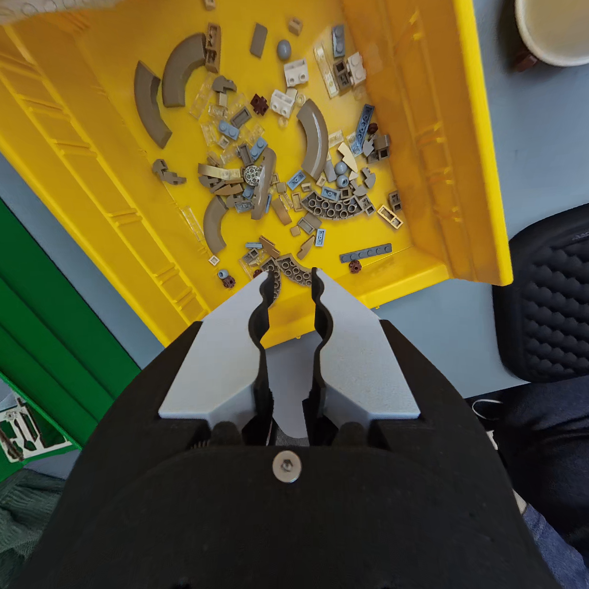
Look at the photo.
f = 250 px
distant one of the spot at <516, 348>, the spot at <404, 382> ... the spot at <516, 348>
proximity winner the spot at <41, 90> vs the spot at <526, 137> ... the spot at <41, 90>
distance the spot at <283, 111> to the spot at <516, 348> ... 31.3 cm
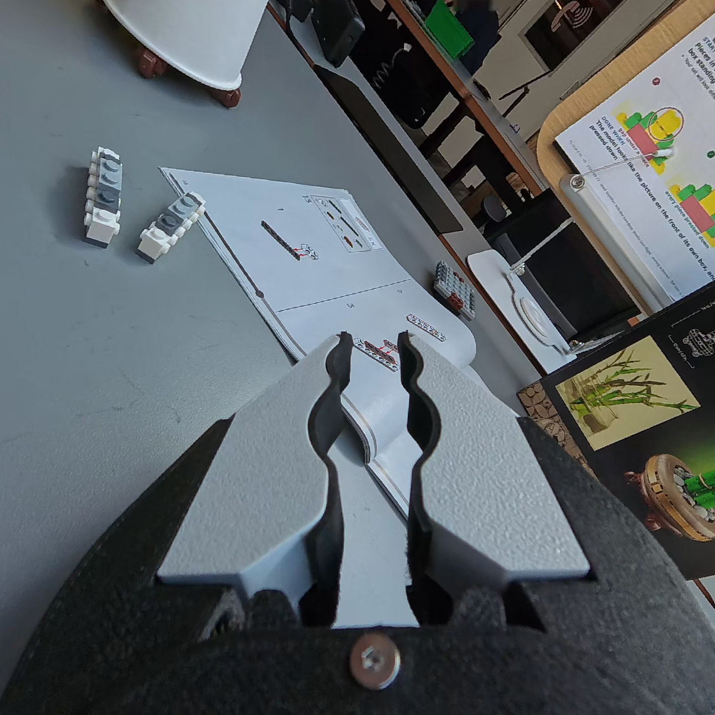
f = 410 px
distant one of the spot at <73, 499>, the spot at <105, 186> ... the spot at <105, 186>
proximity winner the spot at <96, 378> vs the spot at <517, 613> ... the spot at <517, 613>
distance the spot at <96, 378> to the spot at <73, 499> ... 4.3 cm
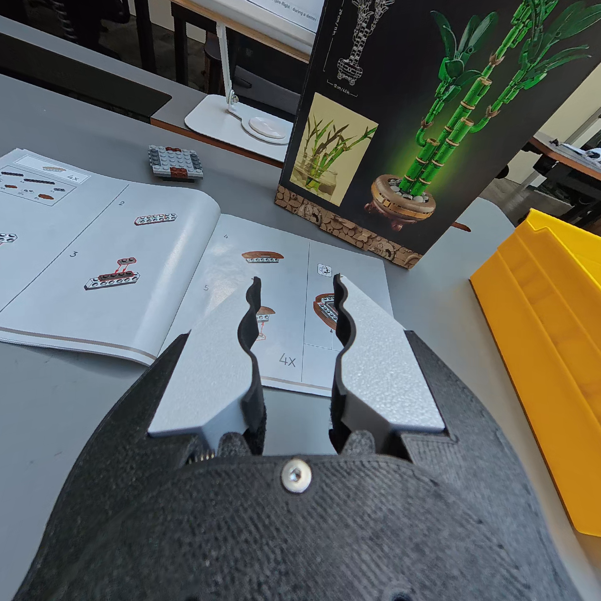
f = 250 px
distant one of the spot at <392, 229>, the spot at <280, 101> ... the spot at <280, 101>
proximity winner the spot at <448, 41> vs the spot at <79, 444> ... the spot at <79, 444>
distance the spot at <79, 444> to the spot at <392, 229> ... 31.0 cm
